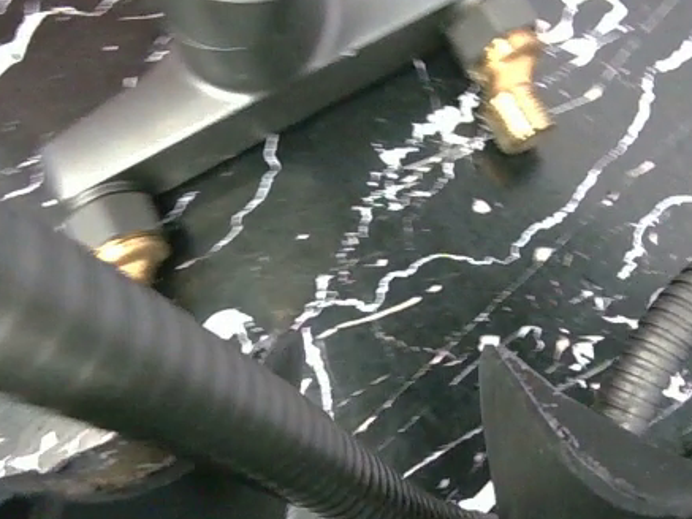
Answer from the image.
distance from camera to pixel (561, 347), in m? 0.197 meters
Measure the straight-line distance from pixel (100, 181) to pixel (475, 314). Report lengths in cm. 13.0 centimeters
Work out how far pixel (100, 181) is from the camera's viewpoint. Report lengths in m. 0.206 meters
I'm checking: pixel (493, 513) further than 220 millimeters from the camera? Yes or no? no
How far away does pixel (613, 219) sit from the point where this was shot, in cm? 20.7 centimeters
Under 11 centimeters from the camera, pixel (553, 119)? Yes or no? no
